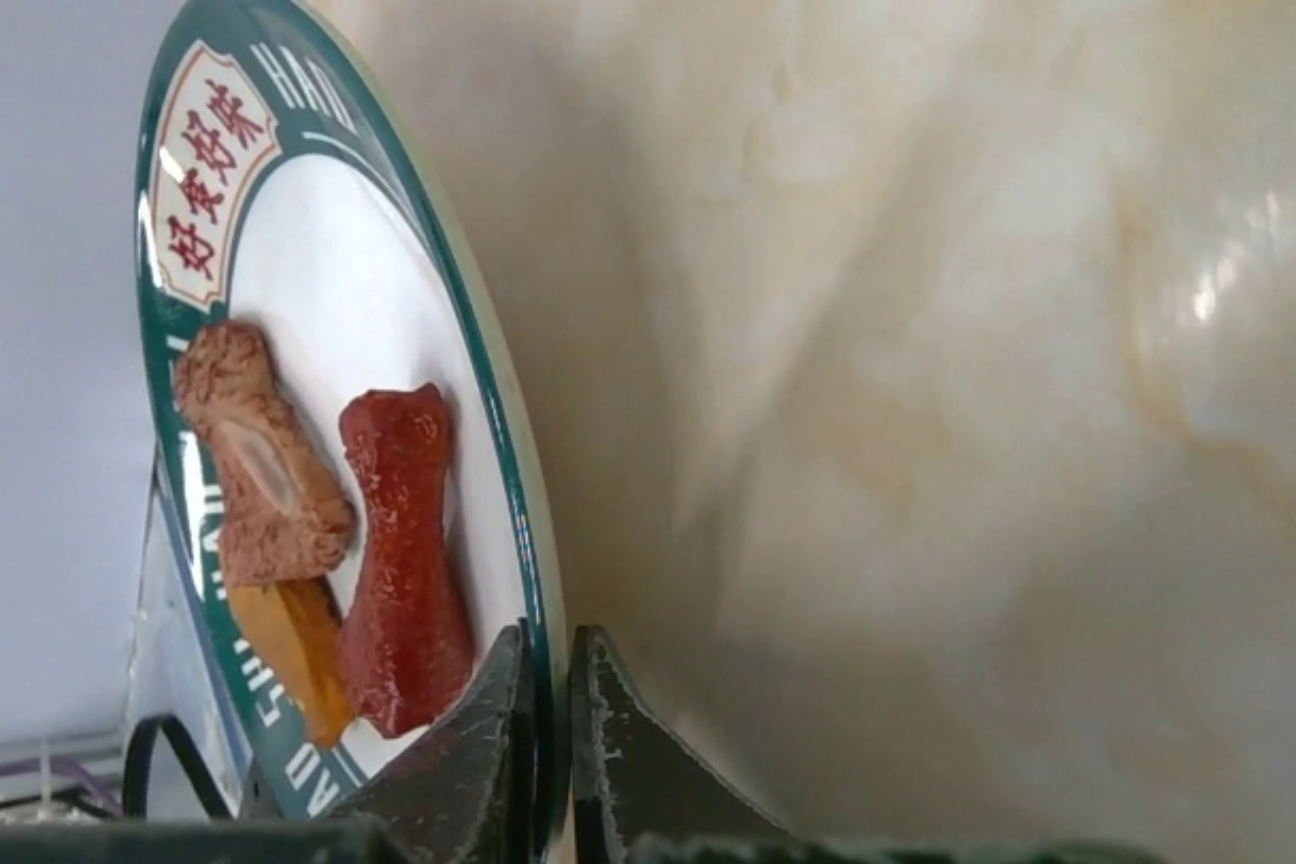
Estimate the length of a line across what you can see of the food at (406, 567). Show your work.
Real span ≈ 6.0 cm
Edge pixels: (405, 392), (408, 731)
Apparent span = √((408 − 405)² + (731 − 392)²) = 339 px
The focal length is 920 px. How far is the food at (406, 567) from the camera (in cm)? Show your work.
Depth = focal length × real span / apparent span = 920 × 6.0 / 339 = 16.3 cm
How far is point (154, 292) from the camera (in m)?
0.241
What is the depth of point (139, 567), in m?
0.501
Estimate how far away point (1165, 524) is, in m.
0.084
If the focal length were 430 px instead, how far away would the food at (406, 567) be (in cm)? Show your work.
Depth = focal length × real span / apparent span = 430 × 6.0 / 339 = 7.6 cm
